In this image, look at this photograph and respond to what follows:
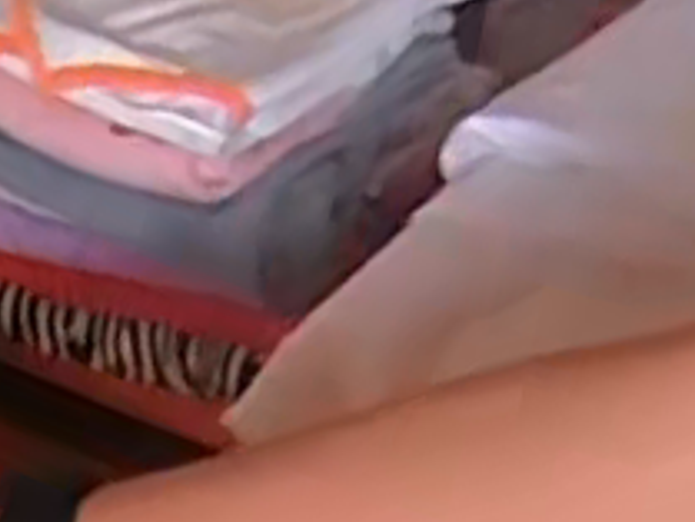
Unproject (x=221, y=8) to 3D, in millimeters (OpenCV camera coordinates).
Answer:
(-42, -84, 615)

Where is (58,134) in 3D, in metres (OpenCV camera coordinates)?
(-0.096, -0.042, 0.610)

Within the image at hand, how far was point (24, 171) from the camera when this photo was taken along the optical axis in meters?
0.63

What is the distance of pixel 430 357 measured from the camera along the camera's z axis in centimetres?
52.2

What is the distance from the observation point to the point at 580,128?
0.54m

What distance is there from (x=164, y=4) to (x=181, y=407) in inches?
5.99

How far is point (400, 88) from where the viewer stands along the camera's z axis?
66.3 cm

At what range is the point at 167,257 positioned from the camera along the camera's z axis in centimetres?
61.1

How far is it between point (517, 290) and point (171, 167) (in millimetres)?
131

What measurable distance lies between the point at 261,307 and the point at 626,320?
13.7cm

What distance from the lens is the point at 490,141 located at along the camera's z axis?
1.778ft

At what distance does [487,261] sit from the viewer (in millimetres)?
522

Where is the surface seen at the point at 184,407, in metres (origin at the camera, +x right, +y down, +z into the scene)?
(-0.059, 0.053, 0.676)

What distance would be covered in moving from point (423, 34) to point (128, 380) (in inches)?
6.40

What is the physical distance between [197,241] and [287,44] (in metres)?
0.07

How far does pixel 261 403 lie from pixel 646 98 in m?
0.15

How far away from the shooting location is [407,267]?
1.729 ft

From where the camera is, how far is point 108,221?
24.22 inches
